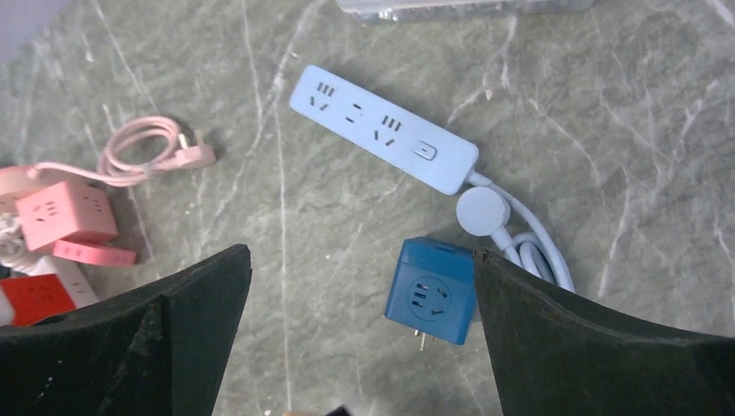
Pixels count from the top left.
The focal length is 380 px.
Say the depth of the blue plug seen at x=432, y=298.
About 26.0 cm
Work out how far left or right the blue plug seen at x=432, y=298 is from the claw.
4.6 cm right
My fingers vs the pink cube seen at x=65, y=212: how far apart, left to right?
31.9 cm left
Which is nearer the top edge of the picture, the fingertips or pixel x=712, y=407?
The fingertips
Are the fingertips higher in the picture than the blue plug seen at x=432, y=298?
Yes
